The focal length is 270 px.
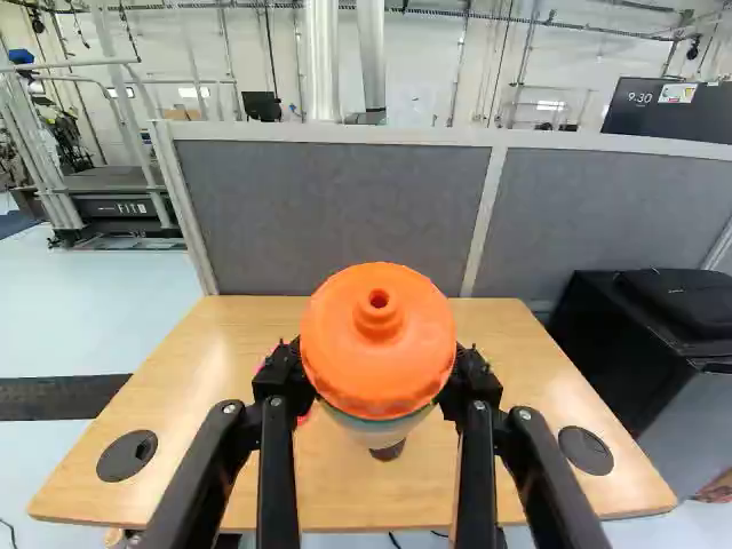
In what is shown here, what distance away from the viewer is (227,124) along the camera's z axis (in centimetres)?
67.2

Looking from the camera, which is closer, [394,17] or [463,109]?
[394,17]

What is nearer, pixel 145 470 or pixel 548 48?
pixel 145 470

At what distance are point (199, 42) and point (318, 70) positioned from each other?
5672 mm

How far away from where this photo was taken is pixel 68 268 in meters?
2.46

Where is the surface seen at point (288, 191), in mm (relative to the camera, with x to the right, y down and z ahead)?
(-243, -267, 764)

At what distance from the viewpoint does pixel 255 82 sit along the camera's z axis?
16.711ft

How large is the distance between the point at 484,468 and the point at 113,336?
2.39m

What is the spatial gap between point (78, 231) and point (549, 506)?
4.24m

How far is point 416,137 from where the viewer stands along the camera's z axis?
2.298 ft

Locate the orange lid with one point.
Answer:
(357, 335)

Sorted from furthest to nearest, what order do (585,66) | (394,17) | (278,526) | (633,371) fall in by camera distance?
(585,66), (394,17), (633,371), (278,526)

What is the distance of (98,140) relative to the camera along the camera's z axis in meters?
5.47

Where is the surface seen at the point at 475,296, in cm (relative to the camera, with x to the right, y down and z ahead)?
(35.7, 3.7, 96.8)

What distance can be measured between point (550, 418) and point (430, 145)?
700 millimetres

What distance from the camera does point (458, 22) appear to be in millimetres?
4601

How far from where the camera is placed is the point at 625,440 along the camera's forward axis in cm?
52.1

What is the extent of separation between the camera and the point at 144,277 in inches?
92.98
